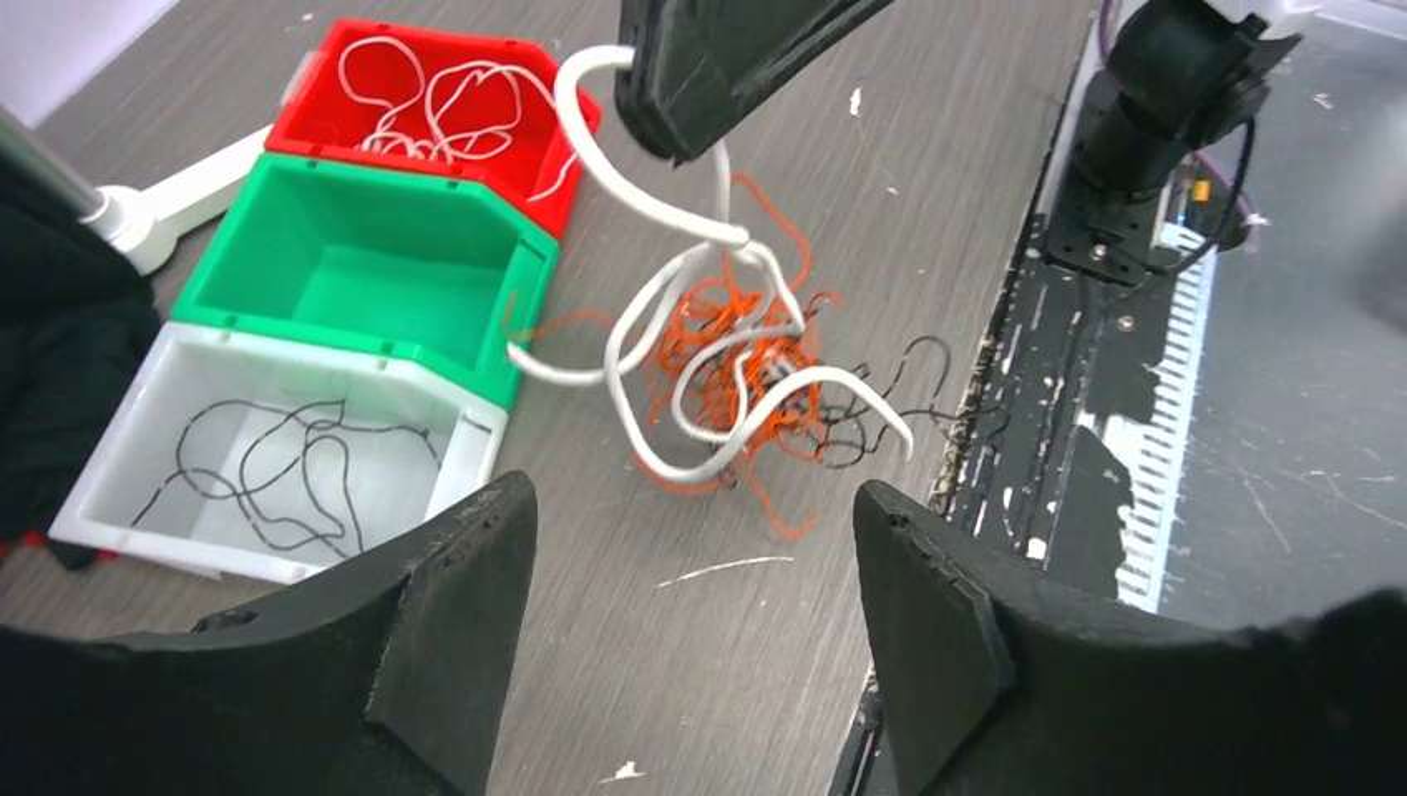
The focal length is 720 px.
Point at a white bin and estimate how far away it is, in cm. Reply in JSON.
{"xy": [329, 443], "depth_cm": 43.4}
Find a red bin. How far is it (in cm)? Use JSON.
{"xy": [319, 108], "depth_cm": 46.5}
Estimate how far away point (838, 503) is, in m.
0.434
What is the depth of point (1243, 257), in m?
0.511
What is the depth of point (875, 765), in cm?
37.7
